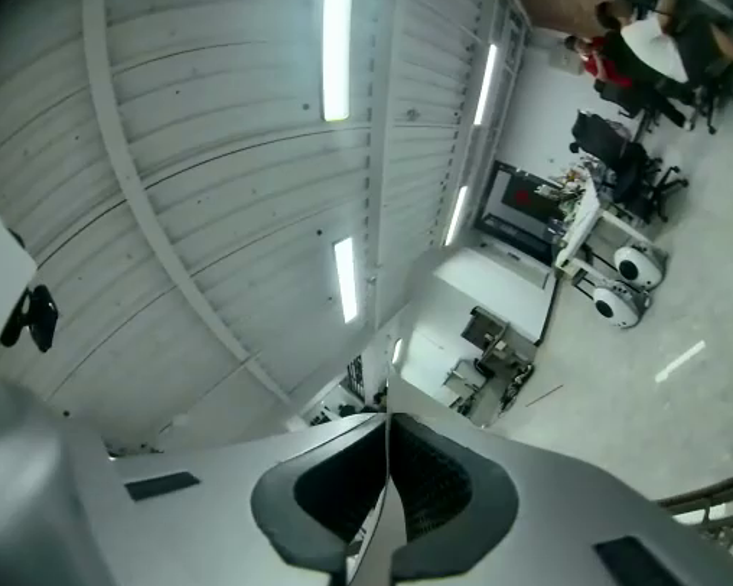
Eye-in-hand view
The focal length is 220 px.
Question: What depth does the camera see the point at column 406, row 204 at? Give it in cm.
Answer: approx. 313.4 cm

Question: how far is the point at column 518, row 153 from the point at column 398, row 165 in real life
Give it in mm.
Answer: approx. 3372 mm

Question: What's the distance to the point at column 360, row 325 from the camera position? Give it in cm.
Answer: approx. 417.7 cm

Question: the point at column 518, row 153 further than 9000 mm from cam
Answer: no

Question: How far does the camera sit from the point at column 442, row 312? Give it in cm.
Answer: approx. 445.2 cm

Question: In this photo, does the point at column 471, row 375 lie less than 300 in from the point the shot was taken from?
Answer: yes

